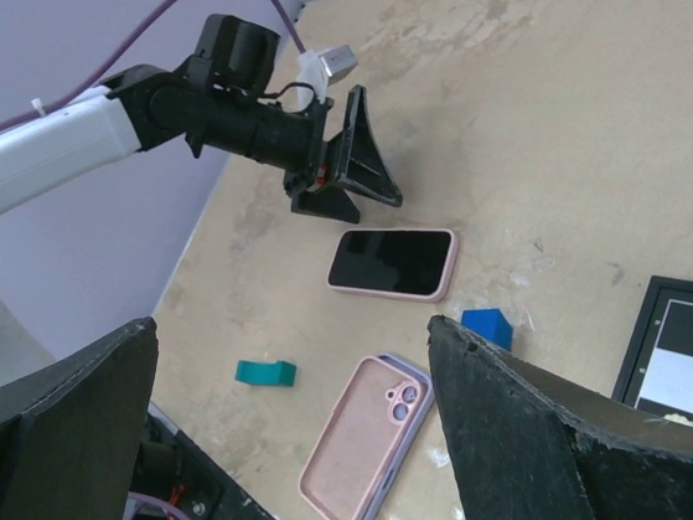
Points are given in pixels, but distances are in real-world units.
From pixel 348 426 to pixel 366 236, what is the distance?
20.7 cm

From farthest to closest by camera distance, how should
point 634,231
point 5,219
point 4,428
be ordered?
point 5,219 → point 634,231 → point 4,428

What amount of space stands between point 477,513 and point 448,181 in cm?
49.8

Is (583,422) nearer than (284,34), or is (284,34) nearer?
(583,422)

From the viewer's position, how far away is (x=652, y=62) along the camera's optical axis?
1.632 ft

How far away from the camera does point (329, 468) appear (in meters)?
0.520

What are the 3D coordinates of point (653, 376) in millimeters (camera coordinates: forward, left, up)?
(383, -207, -79)

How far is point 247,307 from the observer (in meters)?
0.711

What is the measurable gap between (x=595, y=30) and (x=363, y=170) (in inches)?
10.39

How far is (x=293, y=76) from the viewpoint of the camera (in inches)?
34.26

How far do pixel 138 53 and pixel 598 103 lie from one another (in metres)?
0.658

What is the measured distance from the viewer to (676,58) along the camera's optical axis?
48.5 cm

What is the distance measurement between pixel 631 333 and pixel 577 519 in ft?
1.281

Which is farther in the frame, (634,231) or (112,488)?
(634,231)

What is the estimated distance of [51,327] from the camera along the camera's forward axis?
0.804m

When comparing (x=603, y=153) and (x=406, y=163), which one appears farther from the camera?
(x=406, y=163)

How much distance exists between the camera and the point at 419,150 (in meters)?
0.627

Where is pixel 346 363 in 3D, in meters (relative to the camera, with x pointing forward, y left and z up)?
(0.571, 0.001, -0.109)

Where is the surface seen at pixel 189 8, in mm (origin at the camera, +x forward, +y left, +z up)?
(856, 258, 412)

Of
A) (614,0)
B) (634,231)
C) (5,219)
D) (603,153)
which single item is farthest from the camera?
(5,219)

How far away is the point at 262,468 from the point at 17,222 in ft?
1.654

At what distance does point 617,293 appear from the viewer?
0.438m

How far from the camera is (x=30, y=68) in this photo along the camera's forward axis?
2.349 feet
